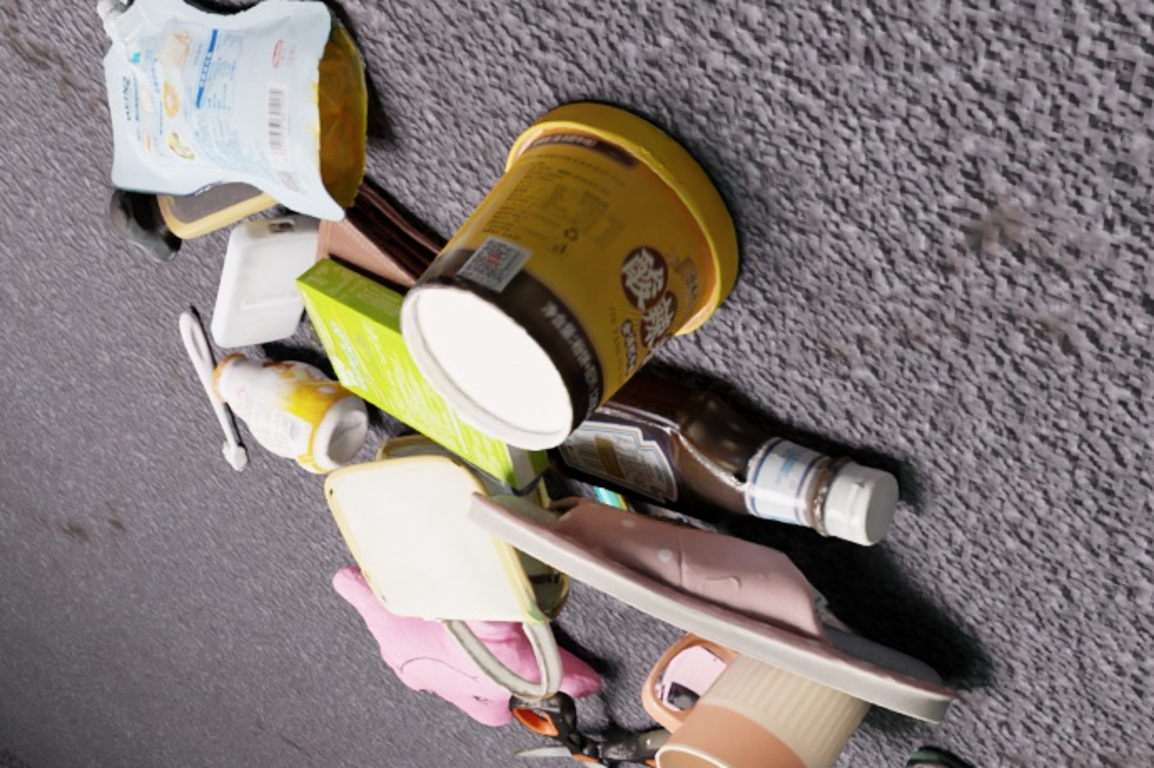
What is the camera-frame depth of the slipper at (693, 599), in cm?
79.5
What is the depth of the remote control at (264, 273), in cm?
92.2
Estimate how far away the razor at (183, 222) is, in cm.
87.7
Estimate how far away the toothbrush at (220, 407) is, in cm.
114.6
